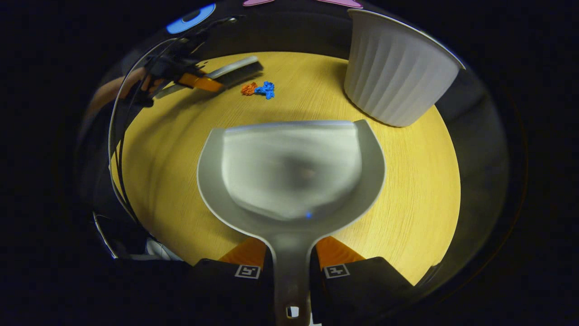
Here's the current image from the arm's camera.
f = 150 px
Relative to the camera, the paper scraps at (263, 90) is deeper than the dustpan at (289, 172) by 7 cm.
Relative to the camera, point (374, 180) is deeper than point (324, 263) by 5 cm.
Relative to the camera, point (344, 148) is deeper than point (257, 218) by 2 cm.
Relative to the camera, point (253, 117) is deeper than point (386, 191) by 7 cm.
